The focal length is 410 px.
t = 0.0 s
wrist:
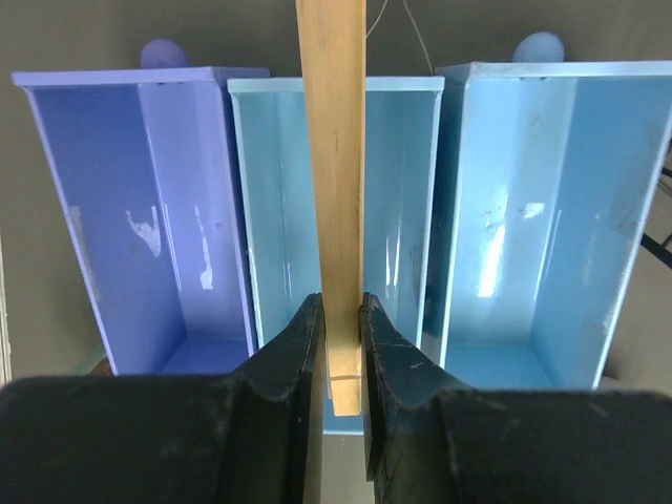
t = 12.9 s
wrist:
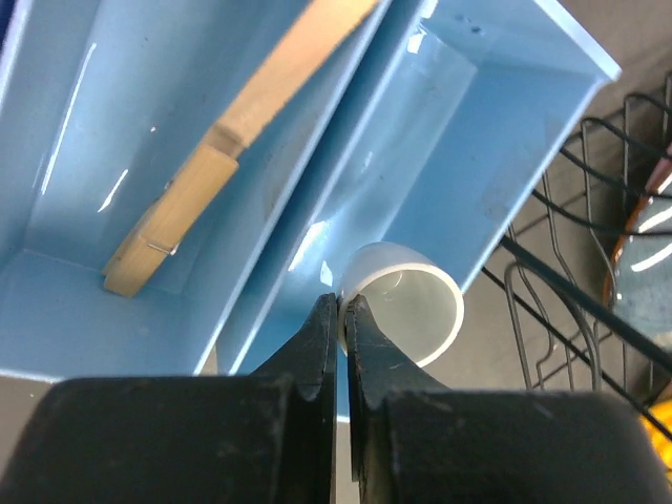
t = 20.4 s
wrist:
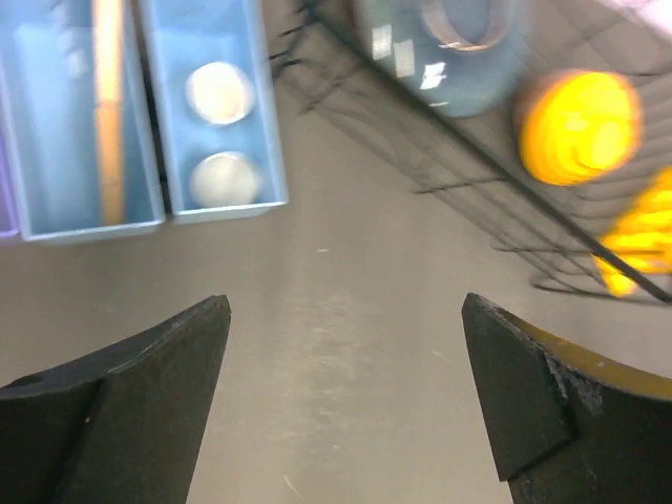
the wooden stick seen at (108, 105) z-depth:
27.3 cm.
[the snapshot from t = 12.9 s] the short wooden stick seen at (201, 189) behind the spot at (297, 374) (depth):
5.9 cm.
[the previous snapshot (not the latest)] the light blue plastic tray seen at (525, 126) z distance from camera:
16.5 cm.
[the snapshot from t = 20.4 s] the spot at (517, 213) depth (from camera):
49.1 cm.
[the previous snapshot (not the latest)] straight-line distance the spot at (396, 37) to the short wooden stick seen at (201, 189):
7.8 cm.
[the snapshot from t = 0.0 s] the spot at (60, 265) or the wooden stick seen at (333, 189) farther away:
The spot at (60, 265).
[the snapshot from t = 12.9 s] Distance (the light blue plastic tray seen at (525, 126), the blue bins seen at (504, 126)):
1.1 cm.
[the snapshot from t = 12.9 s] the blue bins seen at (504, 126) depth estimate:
17.4 cm.
